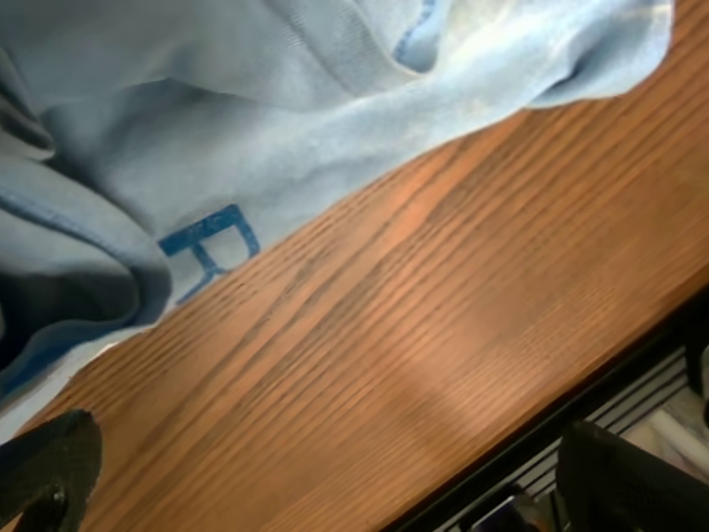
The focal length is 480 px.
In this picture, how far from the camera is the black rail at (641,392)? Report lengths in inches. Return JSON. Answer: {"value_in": 12.2}
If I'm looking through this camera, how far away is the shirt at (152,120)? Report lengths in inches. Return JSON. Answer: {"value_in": 4.7}
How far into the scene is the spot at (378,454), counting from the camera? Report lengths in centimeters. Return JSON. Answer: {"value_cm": 25.7}
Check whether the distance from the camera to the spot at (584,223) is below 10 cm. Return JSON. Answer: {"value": false}
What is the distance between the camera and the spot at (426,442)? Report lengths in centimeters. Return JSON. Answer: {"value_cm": 26.8}
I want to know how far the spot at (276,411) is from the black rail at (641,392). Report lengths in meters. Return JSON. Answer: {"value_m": 0.238}
